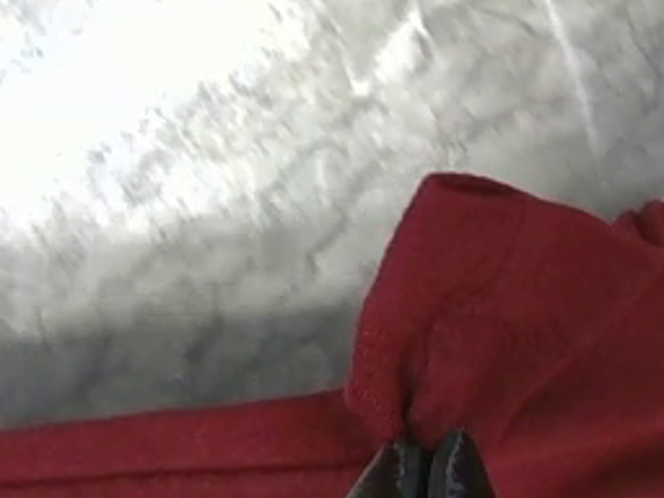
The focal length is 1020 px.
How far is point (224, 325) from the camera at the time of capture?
19.4 centimetres

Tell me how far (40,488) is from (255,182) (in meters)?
0.077

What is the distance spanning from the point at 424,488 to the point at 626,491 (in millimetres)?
87

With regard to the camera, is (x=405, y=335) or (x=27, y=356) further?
(x=27, y=356)

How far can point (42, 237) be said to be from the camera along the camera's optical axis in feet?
0.642

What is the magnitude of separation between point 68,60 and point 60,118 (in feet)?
0.033

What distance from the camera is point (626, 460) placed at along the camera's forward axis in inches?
7.28

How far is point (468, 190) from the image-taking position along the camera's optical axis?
0.172 metres

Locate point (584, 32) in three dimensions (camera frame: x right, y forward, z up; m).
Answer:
(0.042, 0.167, 0.036)

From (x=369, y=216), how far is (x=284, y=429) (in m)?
0.044

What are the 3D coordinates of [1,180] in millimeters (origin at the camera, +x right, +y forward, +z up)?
(-59, 194, 12)

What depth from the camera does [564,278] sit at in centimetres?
16.2

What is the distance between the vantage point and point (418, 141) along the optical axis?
178mm

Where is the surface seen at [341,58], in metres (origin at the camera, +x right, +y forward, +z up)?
(0.002, 0.176, 0.032)

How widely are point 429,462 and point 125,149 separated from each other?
0.291 feet

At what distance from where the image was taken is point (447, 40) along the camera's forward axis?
172 mm

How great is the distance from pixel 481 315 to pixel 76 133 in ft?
0.264

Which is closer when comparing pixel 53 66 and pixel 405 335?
pixel 405 335

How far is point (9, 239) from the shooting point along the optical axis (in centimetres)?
19.7

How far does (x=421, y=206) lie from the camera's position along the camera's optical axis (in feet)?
0.563
